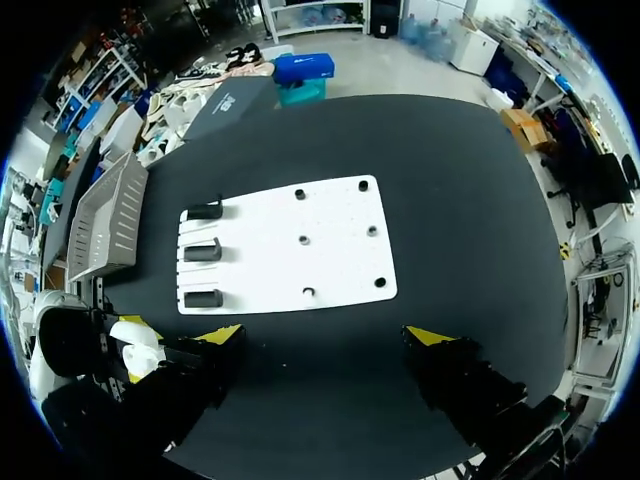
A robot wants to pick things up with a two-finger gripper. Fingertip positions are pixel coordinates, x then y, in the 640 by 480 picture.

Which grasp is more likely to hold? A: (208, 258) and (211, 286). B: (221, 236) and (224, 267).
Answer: B

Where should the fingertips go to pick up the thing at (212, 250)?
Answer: [[210, 240], [210, 270]]

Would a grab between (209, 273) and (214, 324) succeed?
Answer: Yes

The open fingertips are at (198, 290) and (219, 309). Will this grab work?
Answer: No

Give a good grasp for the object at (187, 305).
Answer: [[207, 283], [210, 315]]

